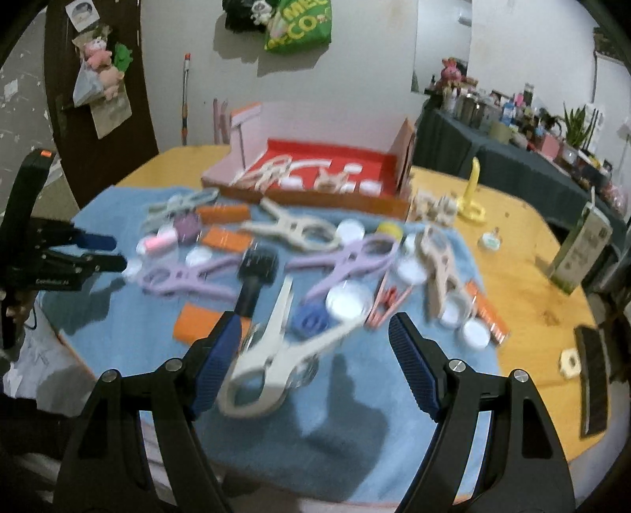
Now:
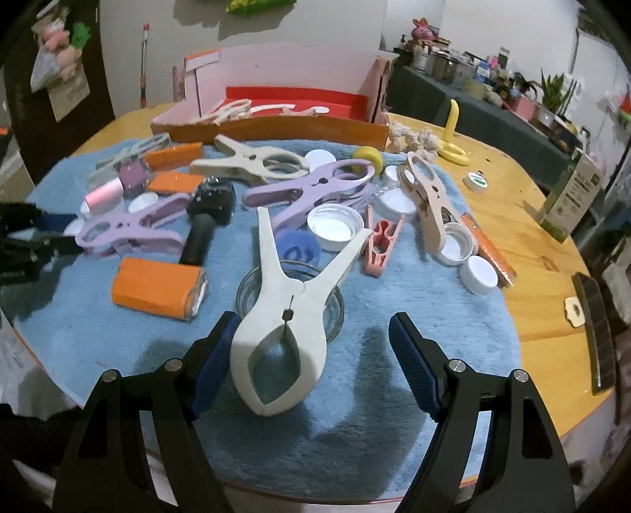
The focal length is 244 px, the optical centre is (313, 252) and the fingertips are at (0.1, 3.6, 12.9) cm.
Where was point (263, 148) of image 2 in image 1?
[303, 217]
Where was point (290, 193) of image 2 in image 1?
[324, 266]
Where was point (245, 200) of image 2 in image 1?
[286, 267]
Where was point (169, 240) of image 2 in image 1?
[224, 294]
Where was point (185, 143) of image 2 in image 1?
[233, 201]
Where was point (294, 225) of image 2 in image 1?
[325, 295]
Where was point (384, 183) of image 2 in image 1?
[402, 253]
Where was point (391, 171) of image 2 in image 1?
[410, 240]
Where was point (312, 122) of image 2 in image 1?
[345, 196]
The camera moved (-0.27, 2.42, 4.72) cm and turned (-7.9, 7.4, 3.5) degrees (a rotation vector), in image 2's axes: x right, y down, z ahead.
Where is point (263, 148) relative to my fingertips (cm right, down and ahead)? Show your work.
In image 1: (303, 217)
Lens distortion: too large to triangulate
Estimated depth ≈ 20.6 cm
Right of the camera ≈ -4.6 cm
Down from the camera ≈ -9.4 cm
Offset = (right, down, depth) - fingertips = (-4.6, -9.4, 20.6) - (0.1, 3.6, 12.9) = (-4.7, -13.0, 7.7) cm
Between the fingers? no
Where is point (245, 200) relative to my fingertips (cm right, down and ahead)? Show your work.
In image 1: (286, 267)
Lens distortion: small
Without the rotation = (286, 267) rotated by (7.9, -7.4, -3.5) degrees = (253, 236)
Disparity in y = 236 - 200 = 36 px
Pixels from centre = 236 - 252 = -16 px
Depth = (focal length * move down - pixels from centre * move ahead) / disparity = (244 * 2.42 - (-16) * 4.72) / 36 = (590.48 - (-75.52)) / 36 = 666 / 36 = 18.5 cm
Right of the camera ≈ -5.4 cm
Down from the camera ≈ -4.1 cm
Offset = (right, down, depth) - fingertips = (-5.4, -4.1, 18.5) - (0.1, 3.6, 12.9) = (-5.5, -7.7, 5.6) cm
Between the fingers? no
